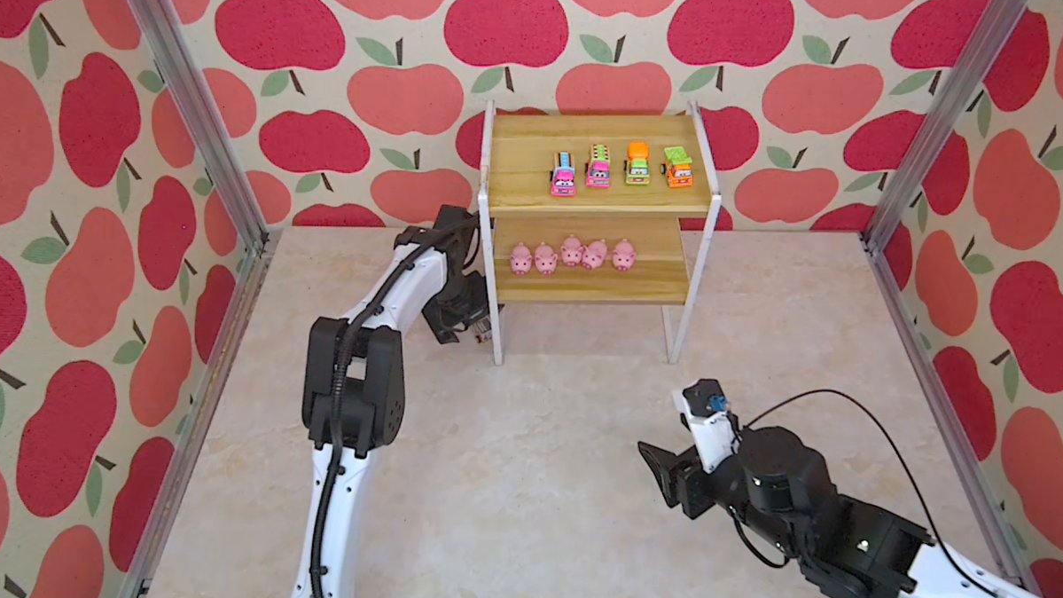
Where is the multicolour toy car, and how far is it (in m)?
(677, 167), 0.812 m
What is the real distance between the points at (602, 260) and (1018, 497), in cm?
66.9
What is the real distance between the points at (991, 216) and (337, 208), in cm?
108.7
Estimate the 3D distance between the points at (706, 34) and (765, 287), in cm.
44.4
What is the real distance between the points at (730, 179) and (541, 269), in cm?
44.8
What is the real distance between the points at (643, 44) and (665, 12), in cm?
5.5
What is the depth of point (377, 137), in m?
1.10
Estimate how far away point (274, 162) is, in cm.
114.4
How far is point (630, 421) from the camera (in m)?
0.99
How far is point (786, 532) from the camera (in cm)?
59.2
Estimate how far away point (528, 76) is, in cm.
104.0
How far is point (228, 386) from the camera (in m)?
1.04
